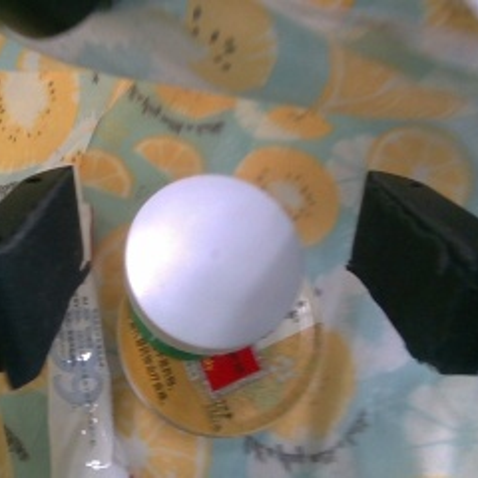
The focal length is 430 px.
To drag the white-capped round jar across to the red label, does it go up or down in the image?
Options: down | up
down
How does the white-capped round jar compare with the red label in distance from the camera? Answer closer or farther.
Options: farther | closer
closer
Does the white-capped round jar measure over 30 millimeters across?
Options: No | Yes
Yes
